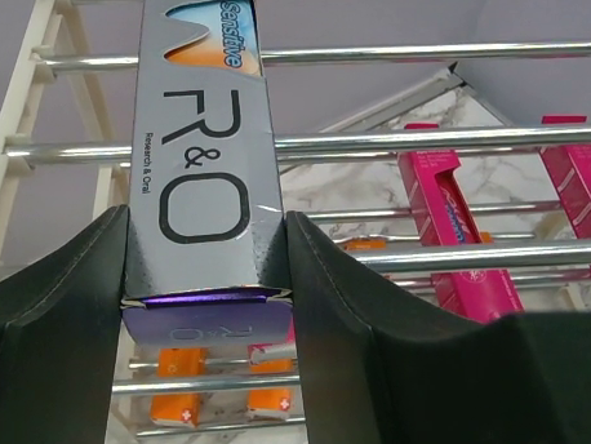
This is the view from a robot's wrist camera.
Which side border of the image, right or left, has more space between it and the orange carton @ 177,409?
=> right
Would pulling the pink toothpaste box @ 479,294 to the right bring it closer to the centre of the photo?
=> no
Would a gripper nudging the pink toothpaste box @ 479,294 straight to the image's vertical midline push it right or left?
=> left
